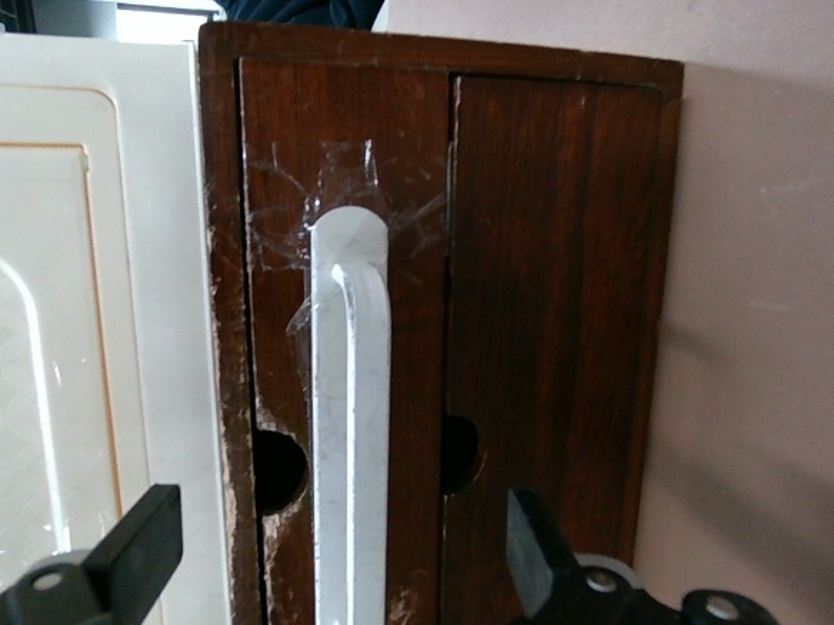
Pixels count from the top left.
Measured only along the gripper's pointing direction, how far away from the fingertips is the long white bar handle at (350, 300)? 3.7 cm
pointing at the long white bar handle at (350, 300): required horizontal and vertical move right: 0.2 cm, up: 4.4 cm
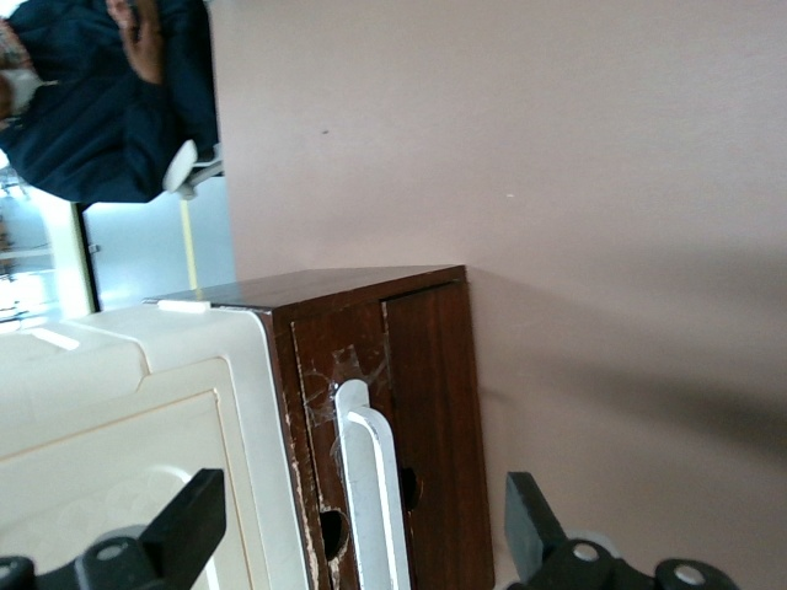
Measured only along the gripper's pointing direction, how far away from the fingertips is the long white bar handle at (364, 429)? 17.9 cm
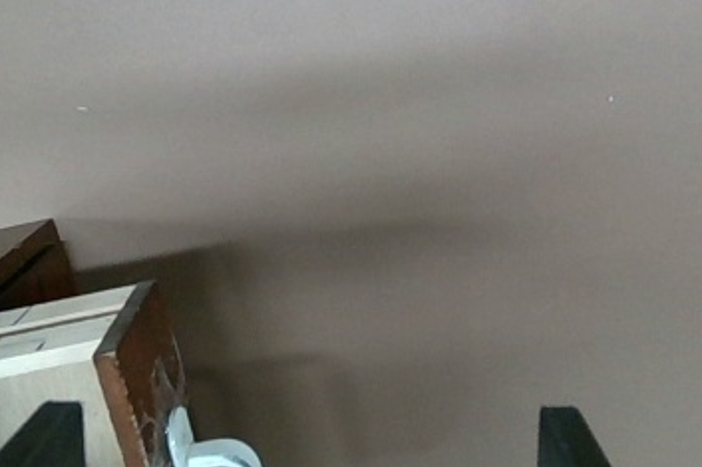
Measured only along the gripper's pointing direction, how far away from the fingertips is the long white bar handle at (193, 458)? 18.4 cm
